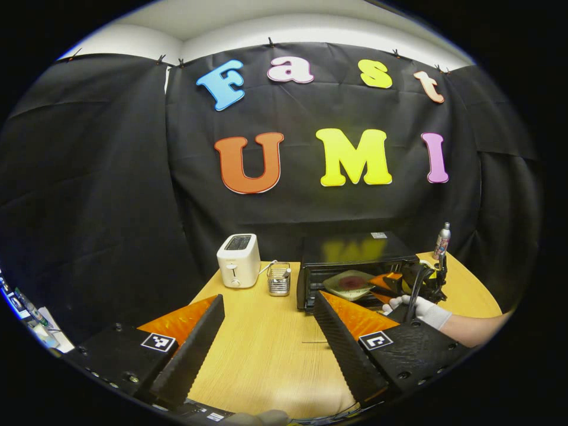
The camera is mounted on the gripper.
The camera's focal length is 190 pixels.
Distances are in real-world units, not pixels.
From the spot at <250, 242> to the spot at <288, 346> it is 408 mm.
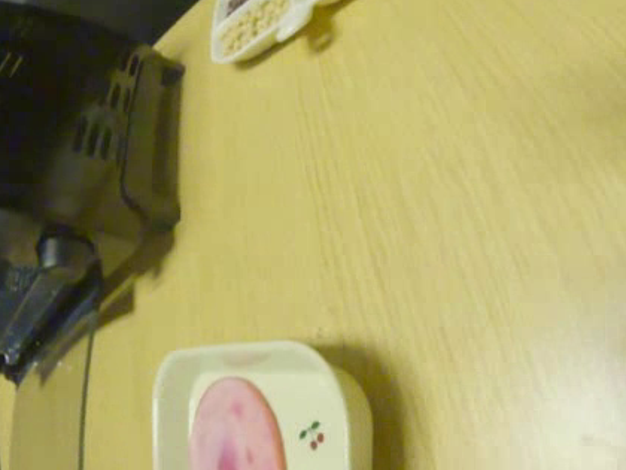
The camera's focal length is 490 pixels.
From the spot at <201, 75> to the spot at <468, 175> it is 275 mm.
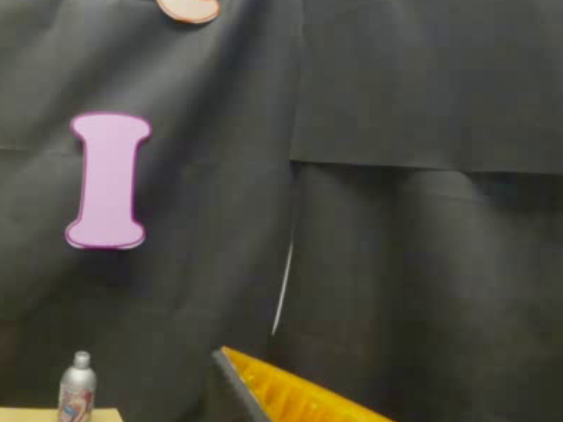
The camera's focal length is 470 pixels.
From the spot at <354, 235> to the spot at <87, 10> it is 751 mm.
